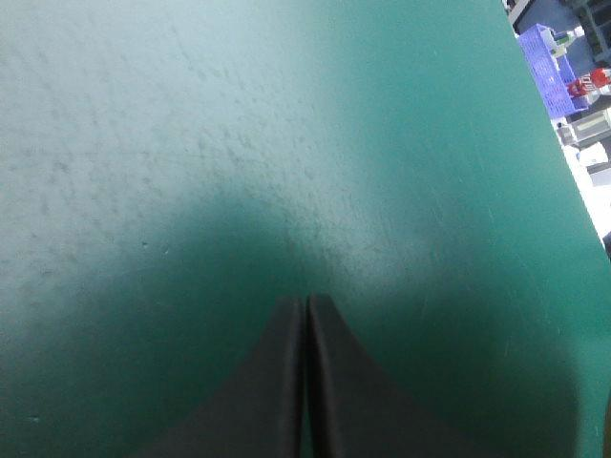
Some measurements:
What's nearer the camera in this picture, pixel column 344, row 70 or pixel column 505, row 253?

Pixel column 344, row 70.

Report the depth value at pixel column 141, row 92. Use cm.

Approx. 24.7 cm.

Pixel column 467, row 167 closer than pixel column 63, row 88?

No.

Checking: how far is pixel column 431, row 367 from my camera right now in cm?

Approx. 32.2 cm.

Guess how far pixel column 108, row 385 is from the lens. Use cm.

Approx. 18.7 cm.

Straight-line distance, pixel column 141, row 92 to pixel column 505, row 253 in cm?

Approx. 36.8 cm.

